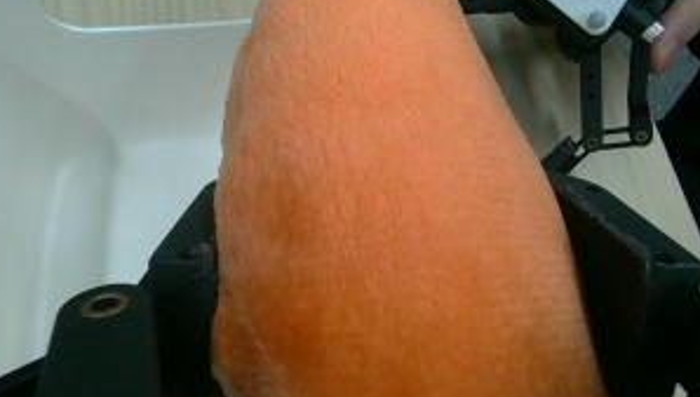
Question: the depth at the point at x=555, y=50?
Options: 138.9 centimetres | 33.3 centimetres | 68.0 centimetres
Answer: 33.3 centimetres

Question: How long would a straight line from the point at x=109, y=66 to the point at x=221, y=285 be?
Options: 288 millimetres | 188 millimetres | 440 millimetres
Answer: 188 millimetres

